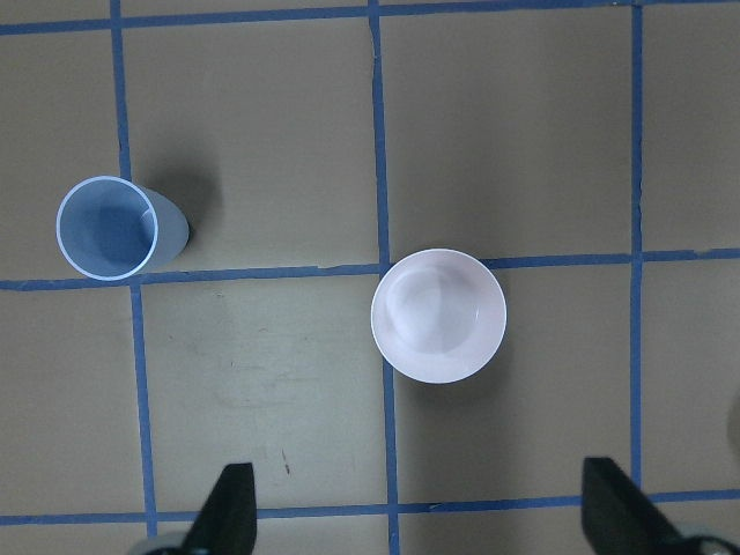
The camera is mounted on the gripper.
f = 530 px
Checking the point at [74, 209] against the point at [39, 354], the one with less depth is the point at [74, 209].
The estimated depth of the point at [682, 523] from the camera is 530 mm.
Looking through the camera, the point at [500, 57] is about 495 mm away.
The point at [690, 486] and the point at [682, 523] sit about 39 mm from each other.
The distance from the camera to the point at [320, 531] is 532 mm.
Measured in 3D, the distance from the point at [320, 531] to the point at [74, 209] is 377 mm.
